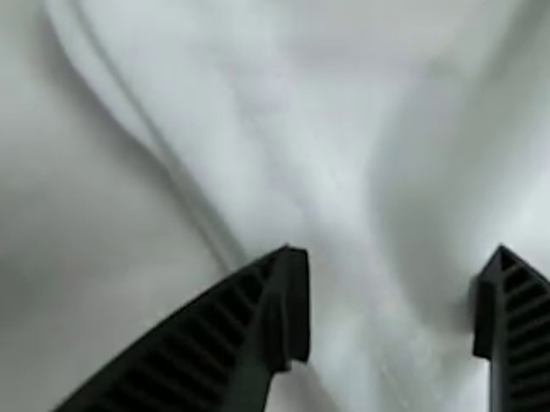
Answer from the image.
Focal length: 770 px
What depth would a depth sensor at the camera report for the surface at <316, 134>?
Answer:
14.0 centimetres
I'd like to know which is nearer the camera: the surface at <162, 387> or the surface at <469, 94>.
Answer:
the surface at <162, 387>
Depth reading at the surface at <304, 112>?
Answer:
13.7 centimetres
